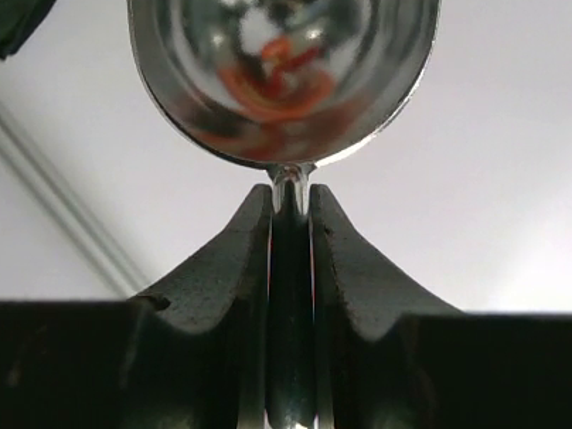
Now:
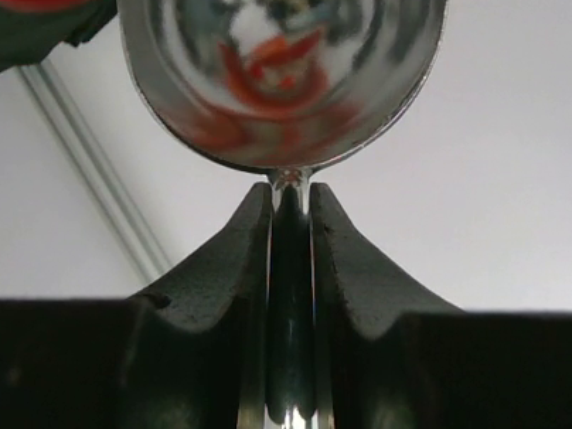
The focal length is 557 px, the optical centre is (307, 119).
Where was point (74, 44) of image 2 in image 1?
[1, 58]
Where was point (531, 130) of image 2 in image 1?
[451, 88]
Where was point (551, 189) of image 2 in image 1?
[476, 140]
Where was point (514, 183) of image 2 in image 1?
[442, 140]
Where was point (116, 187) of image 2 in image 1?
[67, 195]
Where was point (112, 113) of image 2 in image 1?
[51, 122]
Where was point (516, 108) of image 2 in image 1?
[434, 69]
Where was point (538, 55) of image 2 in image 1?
[447, 17]
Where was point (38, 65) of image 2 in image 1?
out of view
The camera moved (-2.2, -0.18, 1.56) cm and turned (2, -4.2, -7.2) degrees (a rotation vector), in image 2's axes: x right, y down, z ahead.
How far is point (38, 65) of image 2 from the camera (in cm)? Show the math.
In image 1: out of view, so can't triangulate
Estimated depth ≈ 64.8 cm
